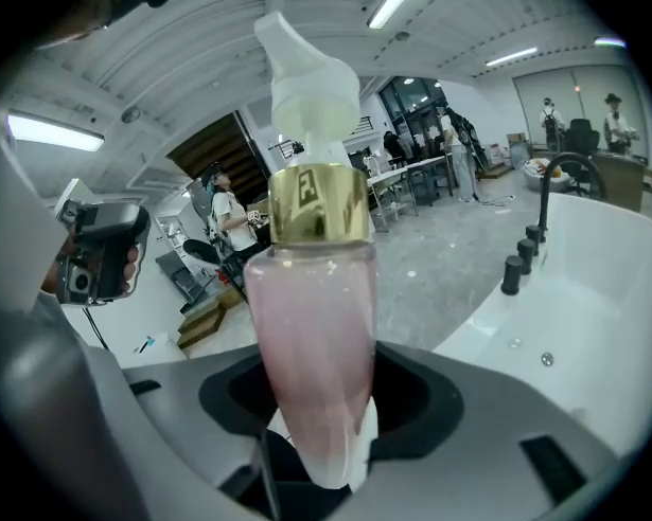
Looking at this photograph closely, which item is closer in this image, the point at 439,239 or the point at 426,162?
the point at 439,239

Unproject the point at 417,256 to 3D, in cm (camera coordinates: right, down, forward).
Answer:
(91.3, -4.0, 147.9)

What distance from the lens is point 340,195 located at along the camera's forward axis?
0.220 feet

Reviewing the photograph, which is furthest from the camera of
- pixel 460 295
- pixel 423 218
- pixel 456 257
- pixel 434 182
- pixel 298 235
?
pixel 434 182

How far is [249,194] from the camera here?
335.4 centimetres

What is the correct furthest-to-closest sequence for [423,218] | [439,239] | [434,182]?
[434,182], [423,218], [439,239]

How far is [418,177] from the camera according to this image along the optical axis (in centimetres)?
252.2

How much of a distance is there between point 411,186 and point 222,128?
328.7 centimetres

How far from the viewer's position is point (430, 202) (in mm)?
2483

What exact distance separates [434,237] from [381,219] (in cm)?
123.6

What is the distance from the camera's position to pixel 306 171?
2.63 inches

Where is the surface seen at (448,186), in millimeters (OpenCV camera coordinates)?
(2358, -1433, 2482)

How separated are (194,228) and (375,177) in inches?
170.82

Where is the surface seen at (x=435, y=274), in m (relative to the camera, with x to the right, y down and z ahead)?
(0.896, 0.115, 1.163)

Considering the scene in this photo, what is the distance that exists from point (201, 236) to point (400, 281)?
177.31 inches

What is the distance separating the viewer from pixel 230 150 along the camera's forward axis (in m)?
2.386

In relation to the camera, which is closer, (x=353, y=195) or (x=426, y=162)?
(x=353, y=195)

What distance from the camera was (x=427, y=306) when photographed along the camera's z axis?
96.0 cm

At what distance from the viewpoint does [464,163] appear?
1.690 m

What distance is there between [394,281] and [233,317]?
2164mm

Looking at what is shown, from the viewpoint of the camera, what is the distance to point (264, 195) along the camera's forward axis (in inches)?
109.08

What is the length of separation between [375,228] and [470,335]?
8.090 feet

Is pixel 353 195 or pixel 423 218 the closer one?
pixel 353 195
